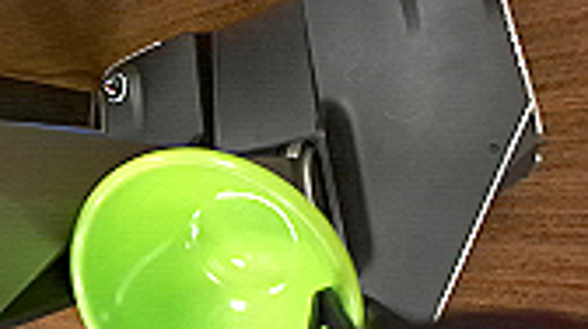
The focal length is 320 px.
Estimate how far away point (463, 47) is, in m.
0.363
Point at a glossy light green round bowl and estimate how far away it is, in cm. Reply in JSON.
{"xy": [208, 250], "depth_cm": 16.7}
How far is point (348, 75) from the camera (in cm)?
40.8
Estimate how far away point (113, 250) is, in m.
0.141
